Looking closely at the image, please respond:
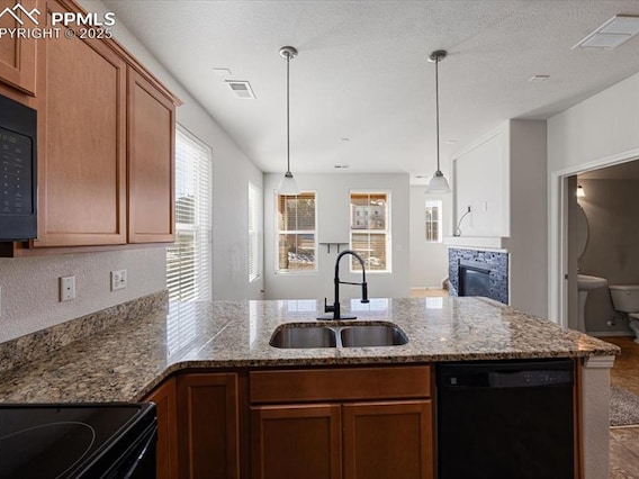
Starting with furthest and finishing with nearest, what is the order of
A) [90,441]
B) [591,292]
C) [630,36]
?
[591,292]
[630,36]
[90,441]

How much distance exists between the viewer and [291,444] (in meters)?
1.29

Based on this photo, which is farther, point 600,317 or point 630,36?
point 600,317

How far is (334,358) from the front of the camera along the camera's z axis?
130cm

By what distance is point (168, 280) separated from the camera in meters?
2.58

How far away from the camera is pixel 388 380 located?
131 cm

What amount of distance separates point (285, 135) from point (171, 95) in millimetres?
2394

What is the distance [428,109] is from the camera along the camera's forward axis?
3.22 m

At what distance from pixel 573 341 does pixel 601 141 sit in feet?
8.16

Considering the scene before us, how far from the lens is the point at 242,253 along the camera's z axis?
4.74 m

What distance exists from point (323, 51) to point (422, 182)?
5859 millimetres

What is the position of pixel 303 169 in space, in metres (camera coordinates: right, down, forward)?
(-0.30, -1.36, 6.23)

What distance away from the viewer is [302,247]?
6680 millimetres

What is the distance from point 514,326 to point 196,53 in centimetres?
263

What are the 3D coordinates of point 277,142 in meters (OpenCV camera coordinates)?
(-0.57, -1.33, 4.44)

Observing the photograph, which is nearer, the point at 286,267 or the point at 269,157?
the point at 269,157

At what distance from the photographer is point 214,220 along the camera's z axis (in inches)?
139

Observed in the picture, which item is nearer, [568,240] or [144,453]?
[144,453]

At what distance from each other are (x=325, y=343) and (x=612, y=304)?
4539 mm

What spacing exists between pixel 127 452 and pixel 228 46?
7.43ft

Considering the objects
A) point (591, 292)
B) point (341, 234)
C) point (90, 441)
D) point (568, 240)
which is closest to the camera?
point (90, 441)

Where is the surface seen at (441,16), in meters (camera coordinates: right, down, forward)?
(0.71, -1.30, 1.83)

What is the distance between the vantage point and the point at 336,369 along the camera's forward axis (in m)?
1.31
